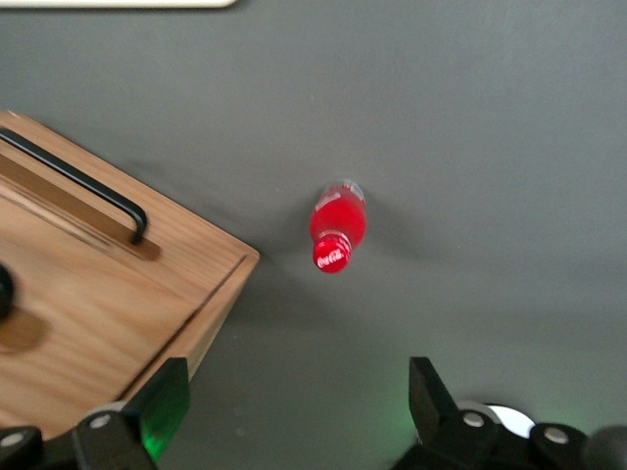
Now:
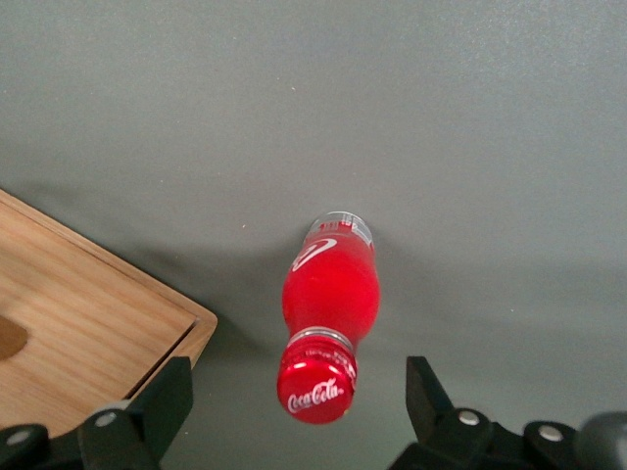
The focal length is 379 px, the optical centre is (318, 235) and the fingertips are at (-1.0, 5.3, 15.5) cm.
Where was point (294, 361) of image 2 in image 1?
[320, 243]
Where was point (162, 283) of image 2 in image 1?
[222, 230]
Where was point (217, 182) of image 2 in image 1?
[260, 160]
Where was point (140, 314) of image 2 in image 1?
[214, 246]
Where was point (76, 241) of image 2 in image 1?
[164, 200]
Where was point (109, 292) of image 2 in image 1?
[193, 231]
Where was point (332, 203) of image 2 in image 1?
[338, 174]
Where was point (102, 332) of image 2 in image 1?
[195, 252]
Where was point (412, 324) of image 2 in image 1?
[392, 256]
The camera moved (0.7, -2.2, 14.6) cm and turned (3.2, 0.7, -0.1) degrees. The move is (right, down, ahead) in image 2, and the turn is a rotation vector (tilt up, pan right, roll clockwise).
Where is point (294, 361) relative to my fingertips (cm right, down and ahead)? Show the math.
Match in image 1: (320, 243)
Lens distortion: small
With the camera's turn undone = (320, 243) rotated by (-3.2, -0.7, 0.1) degrees = (315, 264)
Disparity in y = 264 - 361 = -97 px
Pixels from centre = 264 - 235 = 29 px
Depth = (focal length * move down - pixels from centre * move ahead) / disparity = (379 * (-2.2) - 29 * 14.6) / (-97) = (-833.8 - 423.4) / (-97) = -1257.2 / (-97) = 13.0 cm
Right of the camera = (x - centre x) * depth / focal length = (294 - 318) * 13.0 / 379 = -0.8 cm
Down from the camera = (y - centre y) * depth / focal length = (361 - 235) * 13.0 / 379 = 4.3 cm
Offset = (right, down, depth) - fingertips = (-0.8, 4.3, 13.0) - (-1.0, 5.3, 15.5) = (0.2, -1.0, -2.5) cm
Between the fingers? maybe
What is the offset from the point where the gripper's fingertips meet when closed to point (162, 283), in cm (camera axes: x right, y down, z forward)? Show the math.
Match in image 1: (222, 230)
Lens distortion: small
With the camera's turn undone = (222, 230) rotated by (-3.2, -0.7, 0.1) degrees = (217, 251)
Disparity in x = 217 - 162 = 55 px
Pixels from centre = 217 - 318 = -101 px
Depth = (focal length * move right - pixels from centre * move ahead) / disparity = (379 * 0.7 - (-101) * 14.6) / 55 = (265.3 - (-1474.6)) / 55 = 1739.9 / 55 = 31.6 cm
Right of the camera = (x - centre x) * depth / focal length = (162 - 318) * 31.6 / 379 = -13.0 cm
Down from the camera = (y - centre y) * depth / focal length = (283 - 235) * 31.6 / 379 = 4.0 cm
Offset = (right, down, depth) - fingertips = (-13.0, 4.0, 31.6) - (-1.0, 5.3, 15.5) = (-12.0, -1.3, 16.1) cm
Between the fingers? no
